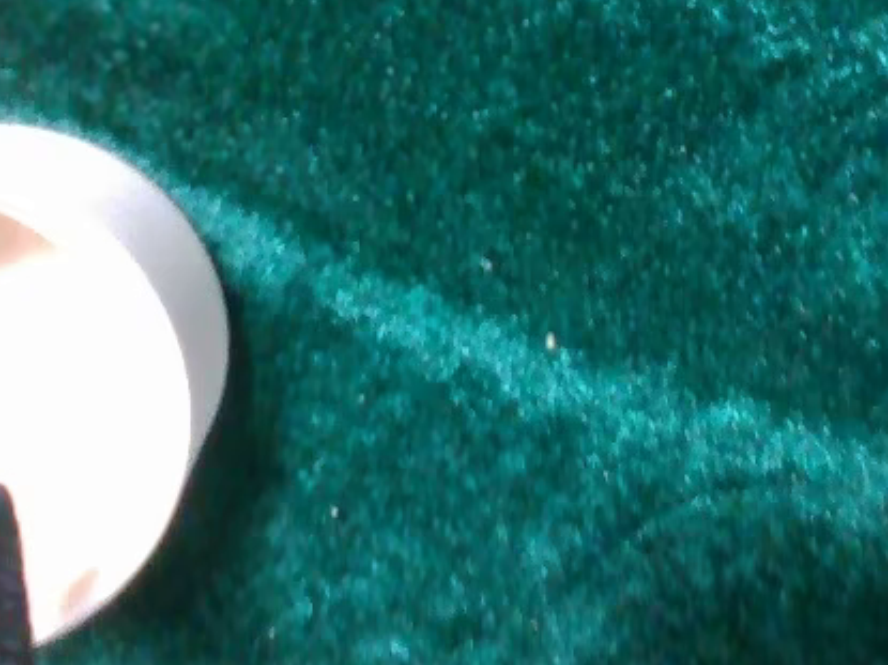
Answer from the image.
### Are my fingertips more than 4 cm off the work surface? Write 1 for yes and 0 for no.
1

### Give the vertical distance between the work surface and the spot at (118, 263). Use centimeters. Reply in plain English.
Its height is 3.7 cm.

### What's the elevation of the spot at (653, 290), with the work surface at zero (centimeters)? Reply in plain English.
It's 0.0 cm up.

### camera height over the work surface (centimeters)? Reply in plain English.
The camera is at 16.8 cm.

